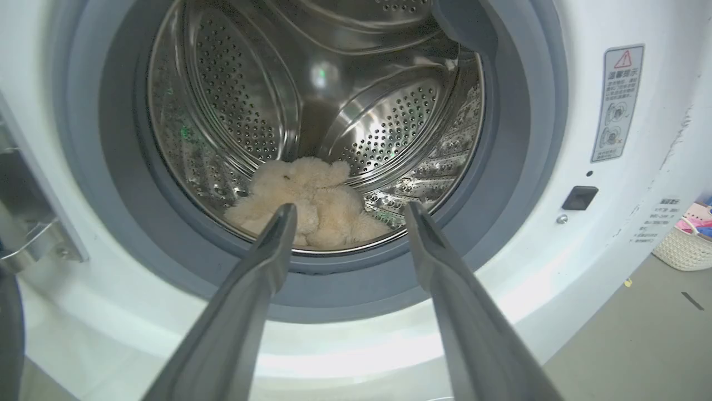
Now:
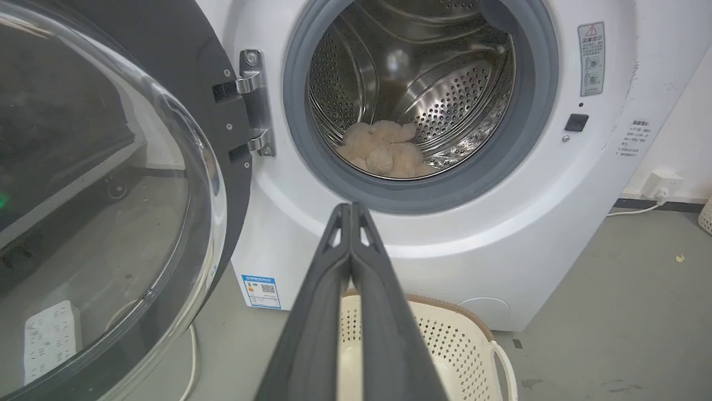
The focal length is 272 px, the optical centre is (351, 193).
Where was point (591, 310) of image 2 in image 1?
[556, 363]
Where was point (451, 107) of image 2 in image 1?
[394, 133]
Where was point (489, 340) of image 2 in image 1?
out of view
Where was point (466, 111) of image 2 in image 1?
[411, 138]
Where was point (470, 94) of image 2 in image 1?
[415, 118]
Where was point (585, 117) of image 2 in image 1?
[593, 190]
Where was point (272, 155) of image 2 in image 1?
[80, 259]
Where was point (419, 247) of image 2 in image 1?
[355, 356]
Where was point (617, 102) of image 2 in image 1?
[643, 173]
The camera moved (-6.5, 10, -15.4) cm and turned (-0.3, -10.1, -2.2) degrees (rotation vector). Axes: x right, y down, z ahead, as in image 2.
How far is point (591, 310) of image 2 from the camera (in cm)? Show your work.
In image 1: (556, 363)
Lens distortion: too large to triangulate
Estimated depth ≈ 64.1 cm
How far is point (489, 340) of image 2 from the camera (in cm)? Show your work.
In image 1: out of view, so can't triangulate
Estimated depth ≈ 43.4 cm
